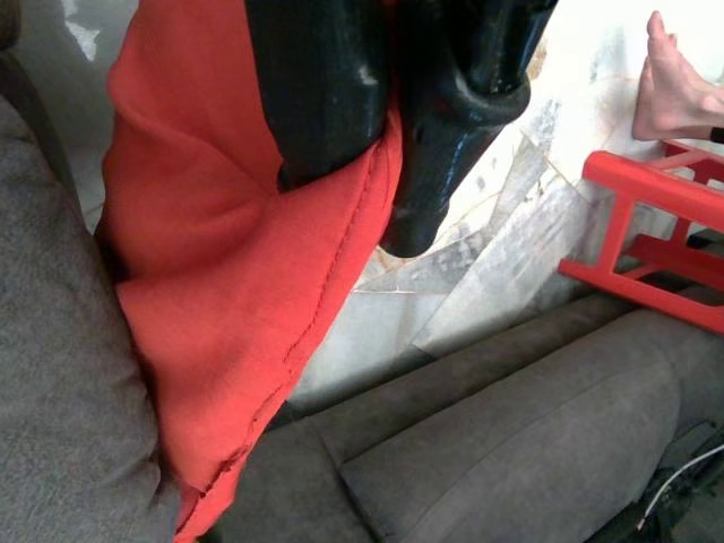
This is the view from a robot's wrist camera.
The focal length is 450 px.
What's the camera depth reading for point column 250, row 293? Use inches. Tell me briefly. Roughly 3.2 inches from the viewpoint.
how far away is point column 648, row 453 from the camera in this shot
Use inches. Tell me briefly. It's 34.8 inches away.
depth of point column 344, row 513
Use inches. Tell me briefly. Maybe 28.0 inches.
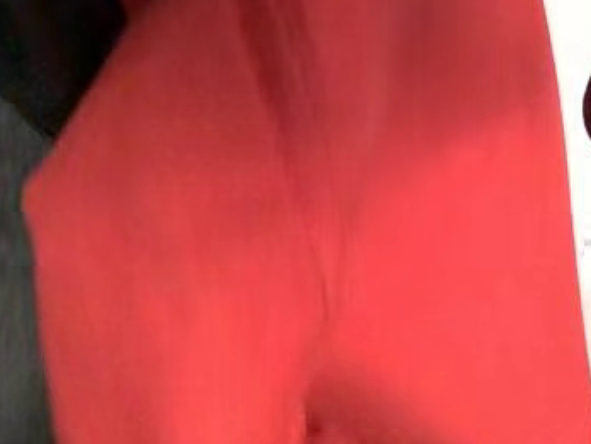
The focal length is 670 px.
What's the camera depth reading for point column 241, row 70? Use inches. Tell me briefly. Roughly 2.7 inches from the viewpoint.
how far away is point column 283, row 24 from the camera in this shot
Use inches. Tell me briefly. It's 2.7 inches away.
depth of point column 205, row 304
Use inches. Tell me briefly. Maybe 2.8 inches.
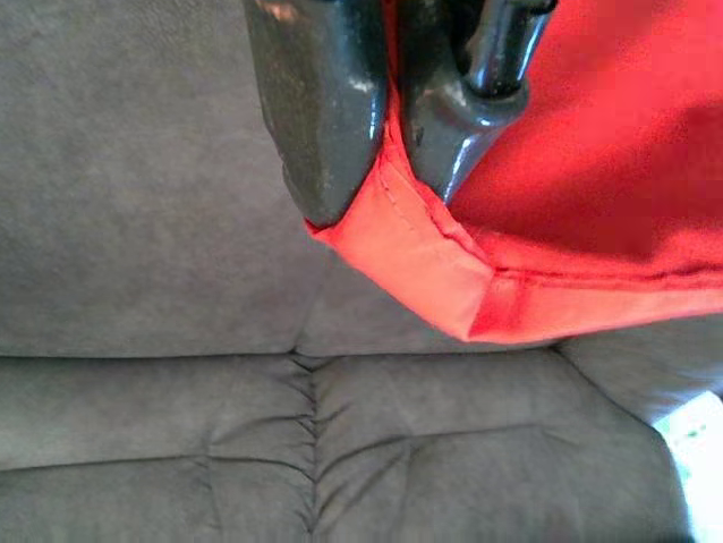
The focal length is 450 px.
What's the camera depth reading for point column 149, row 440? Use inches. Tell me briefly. Roughly 22.5 inches from the viewpoint.
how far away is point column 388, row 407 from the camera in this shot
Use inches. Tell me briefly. It's 27.3 inches away.
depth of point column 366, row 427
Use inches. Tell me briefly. Maybe 26.8 inches.
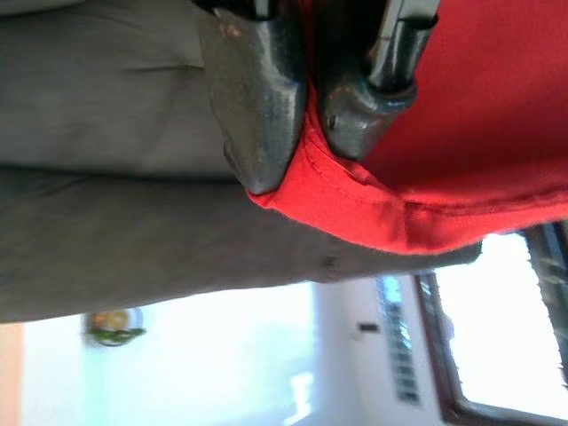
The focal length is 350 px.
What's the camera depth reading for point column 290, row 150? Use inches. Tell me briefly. Roughly 2.6 inches from the viewpoint.
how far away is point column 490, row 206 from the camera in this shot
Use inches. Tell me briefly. It's 3.3 inches away.
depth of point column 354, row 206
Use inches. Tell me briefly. Maybe 2.9 inches.
